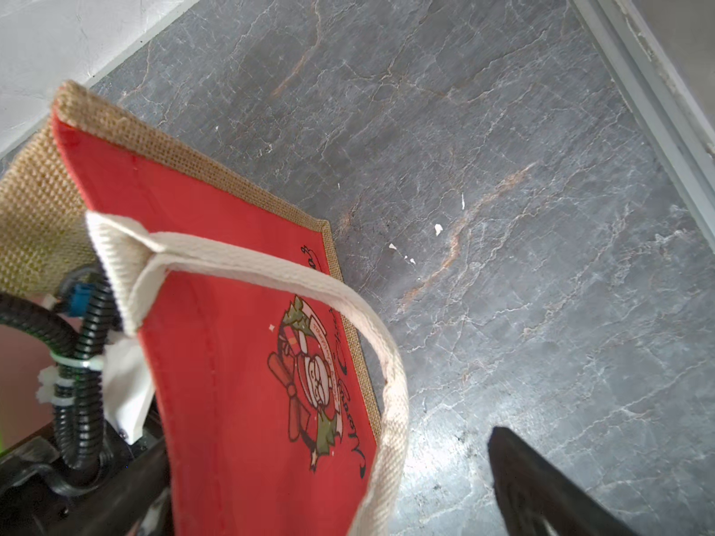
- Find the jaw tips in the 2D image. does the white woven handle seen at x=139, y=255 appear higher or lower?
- Higher
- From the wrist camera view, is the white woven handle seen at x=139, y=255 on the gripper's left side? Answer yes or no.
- Yes
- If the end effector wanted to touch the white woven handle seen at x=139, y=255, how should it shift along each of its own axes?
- Left 6.0 cm, up 5.3 cm and forward 1.5 cm
